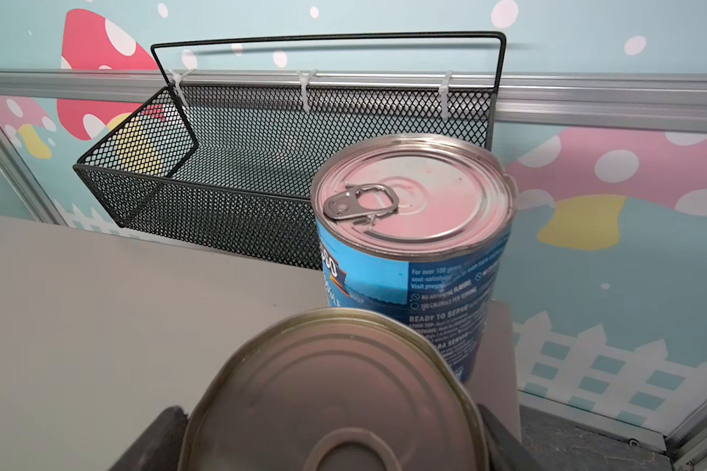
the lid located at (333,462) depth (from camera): 0.079 m
